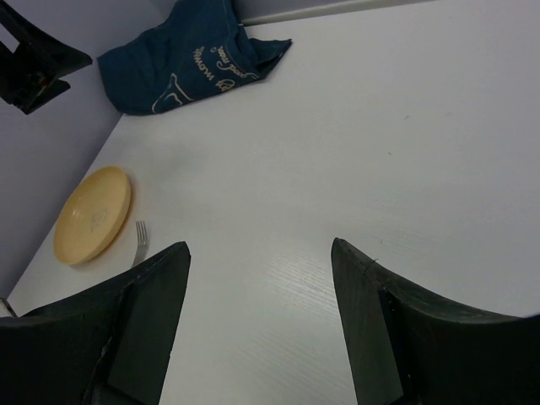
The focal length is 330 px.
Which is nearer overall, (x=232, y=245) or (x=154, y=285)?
(x=154, y=285)

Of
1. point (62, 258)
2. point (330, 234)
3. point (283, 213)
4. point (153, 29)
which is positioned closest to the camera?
point (330, 234)

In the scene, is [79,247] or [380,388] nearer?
[380,388]

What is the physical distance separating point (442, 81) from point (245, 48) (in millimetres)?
308

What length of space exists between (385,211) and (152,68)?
592mm

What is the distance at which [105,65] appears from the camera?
72.0cm

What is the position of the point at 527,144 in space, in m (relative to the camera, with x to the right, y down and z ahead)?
(0.242, -0.057, 0.312)

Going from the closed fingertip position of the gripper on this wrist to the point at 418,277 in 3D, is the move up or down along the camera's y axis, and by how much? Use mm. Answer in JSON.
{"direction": "down", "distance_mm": 47}

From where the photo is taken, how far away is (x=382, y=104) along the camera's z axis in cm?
41.8

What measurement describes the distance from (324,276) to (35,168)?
2.191 ft

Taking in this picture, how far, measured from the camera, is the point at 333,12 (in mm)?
573

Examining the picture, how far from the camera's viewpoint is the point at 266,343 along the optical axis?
35.2 centimetres

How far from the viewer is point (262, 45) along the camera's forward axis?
1.852ft

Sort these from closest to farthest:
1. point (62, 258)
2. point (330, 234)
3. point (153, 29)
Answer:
point (330, 234), point (62, 258), point (153, 29)

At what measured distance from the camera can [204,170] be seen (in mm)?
531

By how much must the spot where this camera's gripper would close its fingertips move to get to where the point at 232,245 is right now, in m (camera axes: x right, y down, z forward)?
(-0.045, 0.034, 0.284)

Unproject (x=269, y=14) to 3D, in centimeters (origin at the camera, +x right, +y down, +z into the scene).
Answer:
(-0.4, -37.9, 65.9)

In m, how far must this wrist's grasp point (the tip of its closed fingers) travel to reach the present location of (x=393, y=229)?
0.229

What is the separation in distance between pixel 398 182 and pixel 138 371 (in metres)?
0.325

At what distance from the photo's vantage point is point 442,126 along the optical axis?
1.191ft

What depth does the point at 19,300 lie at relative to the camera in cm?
63.7

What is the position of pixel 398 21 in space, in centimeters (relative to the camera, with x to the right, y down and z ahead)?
(18.5, -26.7, 48.1)

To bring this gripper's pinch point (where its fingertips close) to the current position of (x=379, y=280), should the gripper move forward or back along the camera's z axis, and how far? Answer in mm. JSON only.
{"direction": "back", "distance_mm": 53}

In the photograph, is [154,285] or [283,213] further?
[283,213]

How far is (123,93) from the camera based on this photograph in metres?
0.721

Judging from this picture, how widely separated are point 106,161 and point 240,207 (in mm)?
416

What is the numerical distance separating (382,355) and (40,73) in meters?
0.499
